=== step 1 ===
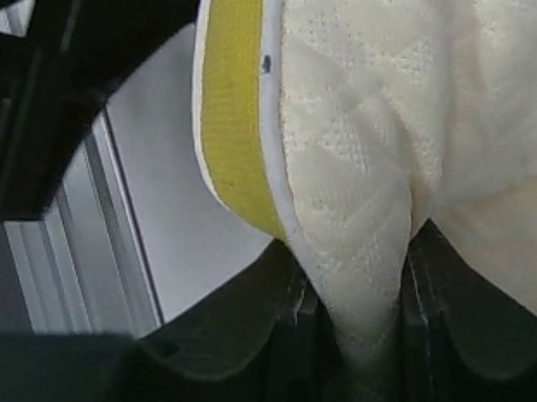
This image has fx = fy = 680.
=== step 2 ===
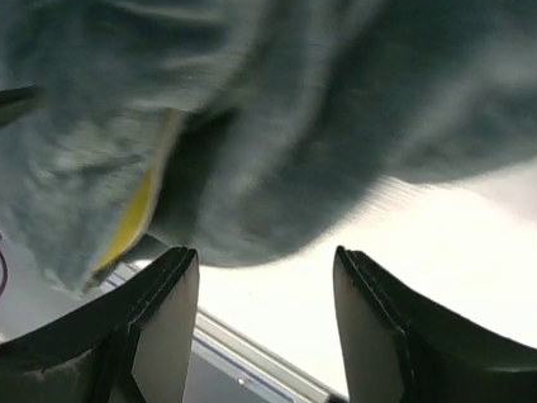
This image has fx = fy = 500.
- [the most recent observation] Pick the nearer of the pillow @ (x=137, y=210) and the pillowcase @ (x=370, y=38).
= pillowcase
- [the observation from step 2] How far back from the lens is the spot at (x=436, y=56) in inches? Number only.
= 7.3
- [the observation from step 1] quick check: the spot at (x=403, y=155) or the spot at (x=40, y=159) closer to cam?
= spot at (x=403, y=155)
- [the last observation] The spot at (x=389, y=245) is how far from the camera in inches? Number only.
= 11.4
